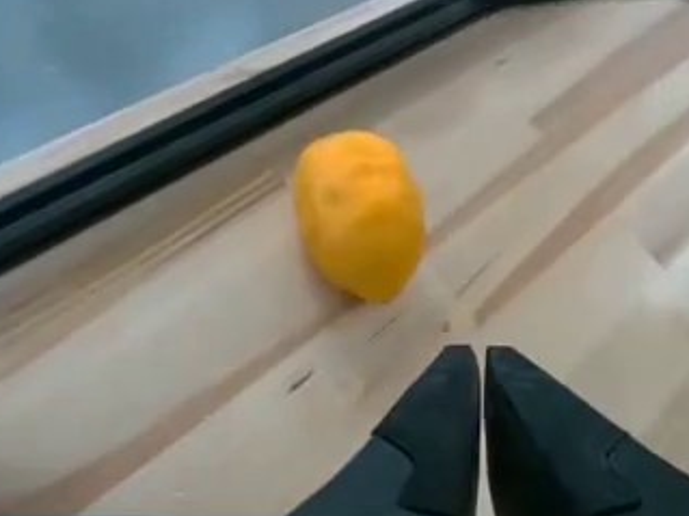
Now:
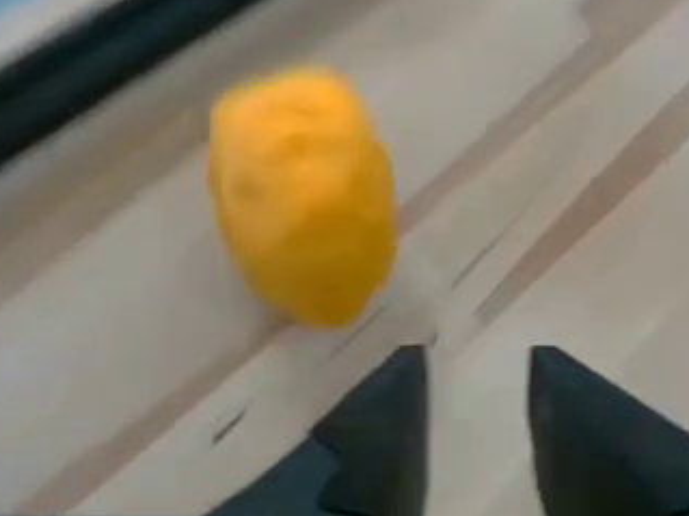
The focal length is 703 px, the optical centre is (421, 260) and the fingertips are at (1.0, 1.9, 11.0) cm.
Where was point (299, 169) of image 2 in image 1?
[368, 182]
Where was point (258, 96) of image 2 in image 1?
[337, 140]
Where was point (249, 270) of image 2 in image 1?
[321, 263]
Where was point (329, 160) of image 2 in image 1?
[387, 179]
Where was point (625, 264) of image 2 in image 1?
[579, 287]
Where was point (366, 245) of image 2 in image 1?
[411, 240]
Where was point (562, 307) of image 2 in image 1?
[538, 313]
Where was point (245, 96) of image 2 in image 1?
[328, 140]
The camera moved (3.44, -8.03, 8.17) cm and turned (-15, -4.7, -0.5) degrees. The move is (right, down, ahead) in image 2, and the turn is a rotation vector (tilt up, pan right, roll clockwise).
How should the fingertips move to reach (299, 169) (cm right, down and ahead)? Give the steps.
Match in image 1: (368, 182)
Lens distortion: small
Without the rotation = (368, 182) rotated by (15, 4.7, 0.5) degrees = (426, -14)
Disparity in y = -14 - 169 = -183 px
Pixels from centre = -14 - 260 = -274 px
Depth = (focal length * move down - pixels from centre * move ahead) / disparity = (703 * (-8.03) - (-274) * 8.17) / (-183) = (-5645.09 - (-2238.58)) / (-183) = -3406.51 / (-183) = 18.6 cm
Right of the camera = (x - centre x) * depth / focal length = (299 - 421) * 18.6 / 703 = -3.2 cm
Down from the camera = (y - centre y) * depth / focal length = (169 - 260) * 18.6 / 703 = -2.4 cm
Offset = (right, down, depth) - fingertips = (-3.2, -2.4, 18.6) - (1.0, 1.9, 11.0) = (-4.2, -4.3, 7.6) cm
Between the fingers? no
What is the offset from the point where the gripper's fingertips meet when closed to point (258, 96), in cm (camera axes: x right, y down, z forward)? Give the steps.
Match in image 1: (337, 140)
Lens distortion: small
Without the rotation = (337, 140) rotated by (15, 4.7, 0.5) degrees = (393, -62)
Disparity in y = -62 - 96 = -158 px
Pixels from centre = -62 - 260 = -322 px
Depth = (focal length * move down - pixels from centre * move ahead) / disparity = (703 * (-8.03) - (-322) * 8.17) / (-158) = (-5645.09 - (-2630.74)) / (-158) = -3014.35 / (-158) = 19.1 cm
Right of the camera = (x - centre x) * depth / focal length = (258 - 421) * 19.1 / 703 = -4.4 cm
Down from the camera = (y - centre y) * depth / focal length = (96 - 260) * 19.1 / 703 = -4.5 cm
Offset = (right, down, depth) - fingertips = (-4.4, -4.5, 19.1) - (1.0, 1.9, 11.0) = (-5.4, -6.4, 8.1) cm
Between the fingers? no
